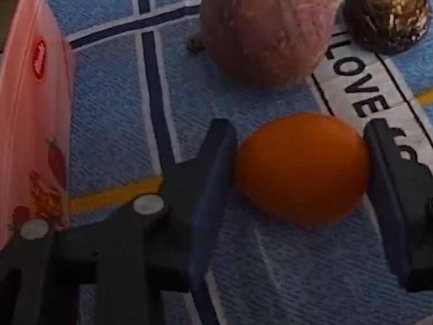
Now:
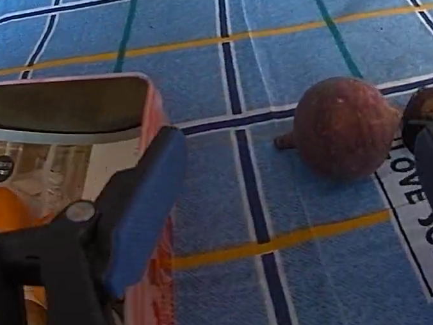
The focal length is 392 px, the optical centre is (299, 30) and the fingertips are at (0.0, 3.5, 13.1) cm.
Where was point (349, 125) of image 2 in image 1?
[265, 12]
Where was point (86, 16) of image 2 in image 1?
out of view
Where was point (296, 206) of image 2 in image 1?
[210, 125]
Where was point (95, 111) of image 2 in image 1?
out of view
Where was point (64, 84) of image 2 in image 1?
out of view
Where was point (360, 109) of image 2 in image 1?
out of view
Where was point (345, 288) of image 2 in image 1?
[275, 239]
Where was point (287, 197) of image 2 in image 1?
[199, 114]
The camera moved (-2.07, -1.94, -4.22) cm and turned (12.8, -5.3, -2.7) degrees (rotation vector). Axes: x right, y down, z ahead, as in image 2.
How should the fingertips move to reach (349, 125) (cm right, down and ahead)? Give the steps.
In image 1: (265, 12)
Lens distortion: small
Corrected for the turn = (265, 12) rotated by (-12.8, 5.3, 2.7) degrees = (300, 100)
Disparity in x = 300 − 349 = -49 px
Pixels from centre = 300 − 299 = 1 px
Depth = (focal length × move right − pixels from centre × move ahead) / disparity = (392 × (-2.07) − 1 × (-4.22)) / (-49) = (-811.44 − (-4.22)) / (-49) = -807.22 / (-49) = 16.5 cm
Right of the camera = (x − centre x) × depth / focal length = (349 − 299) × 16.5 / 392 = 2.1 cm
Down from the camera = (y − centre y) × depth / focal length = (125 − 30) × 16.5 / 392 = 4.0 cm
Offset = (right, down, depth) − fingertips = (2.1, 4.0, 16.5) − (0.0, 3.5, 13.1) = (2.1, 0.5, 3.4) cm
Is that point where the fingertips would close? no
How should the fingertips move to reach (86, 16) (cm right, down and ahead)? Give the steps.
In image 1: out of view, so can't triangulate
Depth ≈ 30.1 cm
Right of the camera ≈ -18.3 cm
Down from the camera ≈ -1.2 cm
Offset = (right, down, depth) − fingertips = (-18.3, -1.2, 30.1) − (0.0, 3.5, 13.1) = (-18.3, -4.7, 17.0) cm
Is that point where the fingertips would close? no
